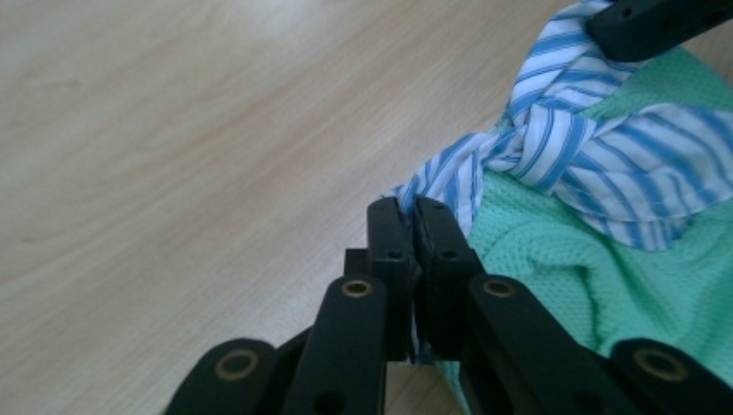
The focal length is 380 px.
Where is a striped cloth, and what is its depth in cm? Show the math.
Location: (637, 168)
Edge pixels: (509, 106), (662, 248)
Apparent size = sqrt((662 - 509)**2 + (248 - 106)**2) = 209 px
Real size ~ 6.6 cm
Depth = focal length * real size / apparent size = 380 * 6.6 / 209 = 12.0 cm
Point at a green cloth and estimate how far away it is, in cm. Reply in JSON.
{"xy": [619, 291], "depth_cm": 11.2}
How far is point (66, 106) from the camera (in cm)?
16.1
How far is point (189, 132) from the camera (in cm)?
15.8
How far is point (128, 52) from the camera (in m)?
0.172
